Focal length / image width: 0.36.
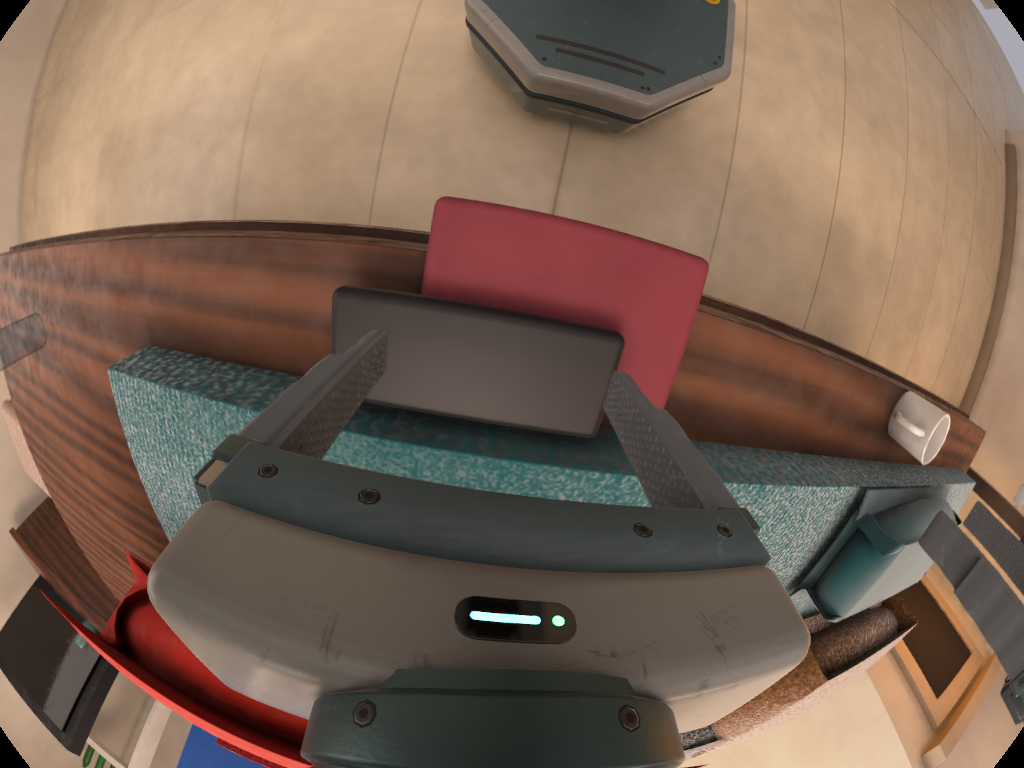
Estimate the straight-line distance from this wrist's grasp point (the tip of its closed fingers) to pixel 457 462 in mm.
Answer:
97

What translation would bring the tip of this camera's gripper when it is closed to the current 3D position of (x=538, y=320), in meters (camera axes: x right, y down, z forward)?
(0.025, -0.036, 0.047)

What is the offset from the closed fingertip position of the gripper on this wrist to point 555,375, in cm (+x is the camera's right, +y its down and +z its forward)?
(3.9, 0.2, 6.0)

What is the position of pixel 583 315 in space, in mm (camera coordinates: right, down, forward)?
(54, -52, 273)

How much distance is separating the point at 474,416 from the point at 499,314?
0.081m

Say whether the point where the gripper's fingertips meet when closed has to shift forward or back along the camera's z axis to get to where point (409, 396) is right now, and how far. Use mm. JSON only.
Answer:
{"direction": "forward", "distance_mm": 65}

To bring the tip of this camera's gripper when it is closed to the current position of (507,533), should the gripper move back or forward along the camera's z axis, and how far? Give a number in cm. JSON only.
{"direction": "back", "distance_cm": 14.0}

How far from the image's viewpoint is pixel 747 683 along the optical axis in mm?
42

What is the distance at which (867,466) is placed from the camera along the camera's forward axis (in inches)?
14.59

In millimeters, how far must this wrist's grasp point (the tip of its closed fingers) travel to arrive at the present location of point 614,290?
119

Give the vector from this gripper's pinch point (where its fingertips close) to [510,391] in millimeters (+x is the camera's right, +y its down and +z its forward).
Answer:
(6, 13, 65)

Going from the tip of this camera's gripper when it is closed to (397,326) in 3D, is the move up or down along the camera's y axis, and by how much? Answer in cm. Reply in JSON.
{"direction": "up", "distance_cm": 3.3}

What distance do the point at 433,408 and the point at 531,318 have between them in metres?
0.100

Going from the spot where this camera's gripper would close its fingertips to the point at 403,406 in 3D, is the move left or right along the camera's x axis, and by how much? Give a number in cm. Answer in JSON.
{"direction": "left", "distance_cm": 7.6}

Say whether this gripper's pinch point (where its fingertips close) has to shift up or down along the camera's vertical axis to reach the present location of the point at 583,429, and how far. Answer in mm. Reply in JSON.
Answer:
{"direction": "down", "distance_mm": 44}

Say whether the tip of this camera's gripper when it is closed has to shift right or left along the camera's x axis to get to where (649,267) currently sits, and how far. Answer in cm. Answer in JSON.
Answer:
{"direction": "right", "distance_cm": 11.1}

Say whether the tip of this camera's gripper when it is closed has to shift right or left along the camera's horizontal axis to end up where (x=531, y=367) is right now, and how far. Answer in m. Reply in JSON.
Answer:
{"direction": "right", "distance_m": 0.021}

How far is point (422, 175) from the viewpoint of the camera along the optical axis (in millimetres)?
788

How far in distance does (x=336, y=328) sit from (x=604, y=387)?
0.204 meters

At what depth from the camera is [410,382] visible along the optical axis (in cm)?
26.8
